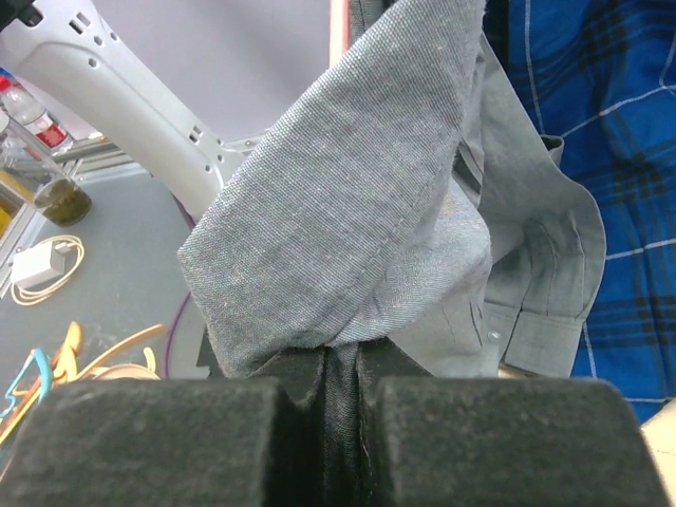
the point at (x=529, y=175) depth (cm) = 34
the point at (x=414, y=169) or the point at (x=19, y=70) in front = point at (x=414, y=169)
3D dist the point at (x=371, y=255) to the point at (x=529, y=175) (cm) = 29
closer one (the point at (x=318, y=313), the point at (x=110, y=237)) = point at (x=318, y=313)
depth reading for the point at (x=371, y=255) (cm) = 9
the point at (x=187, y=329) distance to camera (cm) = 50
the point at (x=19, y=70) ↔ the point at (x=414, y=169) distance (cm) = 31
